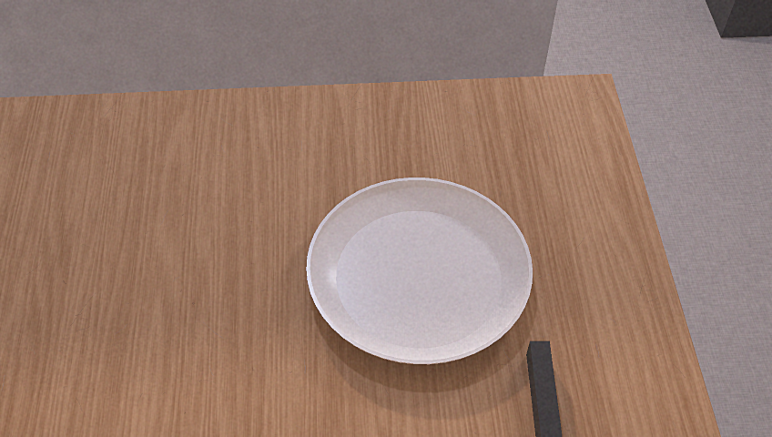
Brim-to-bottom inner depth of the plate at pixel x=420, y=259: 1.8 cm
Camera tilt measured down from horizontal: 52°
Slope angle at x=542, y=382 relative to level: 0°
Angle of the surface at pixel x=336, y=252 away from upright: 62°
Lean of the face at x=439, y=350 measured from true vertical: 60°
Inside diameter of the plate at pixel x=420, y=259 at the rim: 18.6 cm
